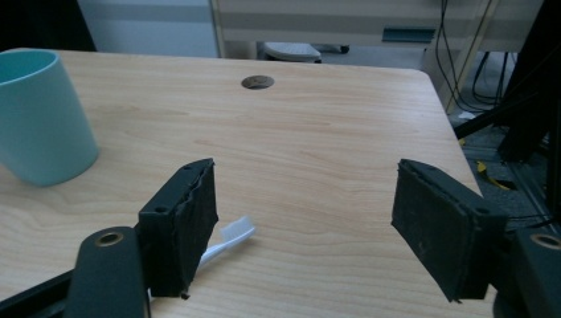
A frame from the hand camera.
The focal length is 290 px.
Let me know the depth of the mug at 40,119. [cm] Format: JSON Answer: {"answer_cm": 22.9}
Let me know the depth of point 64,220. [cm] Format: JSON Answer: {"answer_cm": 23.4}
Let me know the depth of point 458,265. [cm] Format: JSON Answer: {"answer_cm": 7.0}
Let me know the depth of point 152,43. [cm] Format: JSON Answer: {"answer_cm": 151.2}
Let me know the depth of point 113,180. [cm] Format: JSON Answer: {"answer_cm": 26.8}
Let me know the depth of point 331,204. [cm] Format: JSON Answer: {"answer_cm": 23.8}
